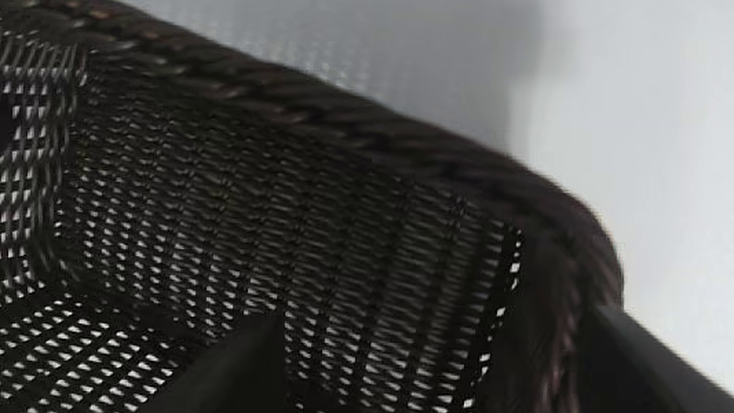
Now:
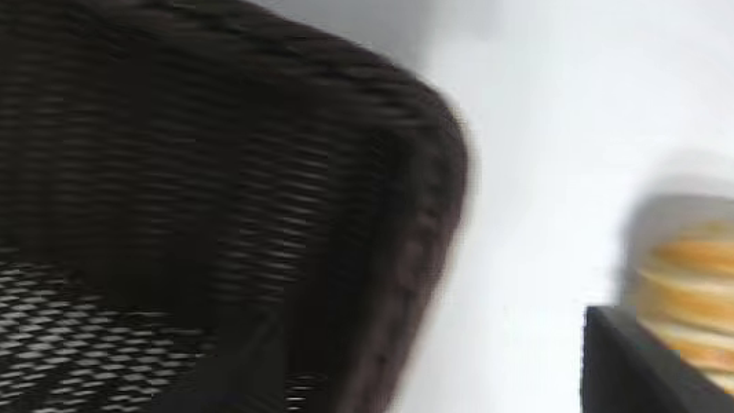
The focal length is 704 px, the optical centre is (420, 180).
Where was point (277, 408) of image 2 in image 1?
on the gripper
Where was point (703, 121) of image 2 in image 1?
out of view
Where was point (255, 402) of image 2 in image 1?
on the gripper
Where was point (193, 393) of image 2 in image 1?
on the gripper
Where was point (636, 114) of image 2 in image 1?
out of view
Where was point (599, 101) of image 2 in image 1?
out of view
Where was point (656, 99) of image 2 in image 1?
out of view
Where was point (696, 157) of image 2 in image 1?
out of view
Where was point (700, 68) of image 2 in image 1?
out of view
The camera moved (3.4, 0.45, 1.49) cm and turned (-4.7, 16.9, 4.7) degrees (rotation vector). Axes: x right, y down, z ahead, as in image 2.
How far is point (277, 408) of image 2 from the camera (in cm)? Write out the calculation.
Same point in image 1: it moves with the camera, so can't triangulate
Estimated depth ≈ 11.6 cm
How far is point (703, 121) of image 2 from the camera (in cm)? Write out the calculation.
Same point in image 1: out of view, so can't triangulate
Estimated depth ≈ 32.4 cm
